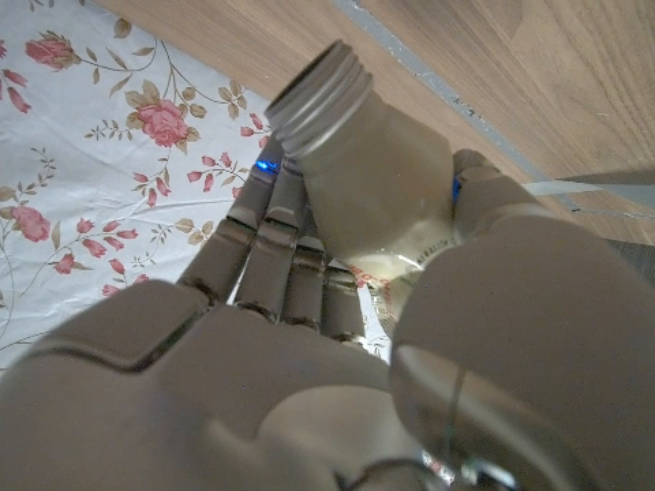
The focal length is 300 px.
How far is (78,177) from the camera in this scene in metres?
0.378

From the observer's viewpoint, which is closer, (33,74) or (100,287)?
(33,74)

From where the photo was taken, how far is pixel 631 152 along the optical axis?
1.029ft

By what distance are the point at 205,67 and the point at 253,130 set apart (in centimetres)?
9.9

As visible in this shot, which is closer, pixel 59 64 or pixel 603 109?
pixel 603 109

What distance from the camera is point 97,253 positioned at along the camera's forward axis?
0.403 m

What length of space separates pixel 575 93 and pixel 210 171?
0.430m

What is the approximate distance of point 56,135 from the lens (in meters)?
0.360

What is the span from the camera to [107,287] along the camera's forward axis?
1.364 feet

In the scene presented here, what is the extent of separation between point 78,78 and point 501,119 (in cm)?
48.7

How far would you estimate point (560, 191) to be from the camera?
18.67 inches

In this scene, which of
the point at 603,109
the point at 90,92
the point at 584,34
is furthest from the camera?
the point at 90,92

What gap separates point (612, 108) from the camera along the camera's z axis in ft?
0.854

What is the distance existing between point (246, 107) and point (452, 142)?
306 mm

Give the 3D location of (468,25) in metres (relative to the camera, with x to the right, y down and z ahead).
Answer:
(0.098, -0.142, 0.220)

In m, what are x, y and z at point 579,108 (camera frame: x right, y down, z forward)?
(0.216, -0.109, 0.273)

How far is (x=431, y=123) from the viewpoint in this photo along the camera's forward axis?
1.258 feet

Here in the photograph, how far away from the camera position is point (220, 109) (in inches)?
17.75

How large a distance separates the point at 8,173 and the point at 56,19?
172 mm

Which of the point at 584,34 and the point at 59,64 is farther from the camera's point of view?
the point at 59,64

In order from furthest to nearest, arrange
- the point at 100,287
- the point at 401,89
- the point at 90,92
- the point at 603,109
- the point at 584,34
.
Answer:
1. the point at 100,287
2. the point at 90,92
3. the point at 401,89
4. the point at 603,109
5. the point at 584,34

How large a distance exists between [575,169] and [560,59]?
22.0cm

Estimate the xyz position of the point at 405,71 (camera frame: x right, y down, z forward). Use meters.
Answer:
(0.073, -0.152, 0.295)
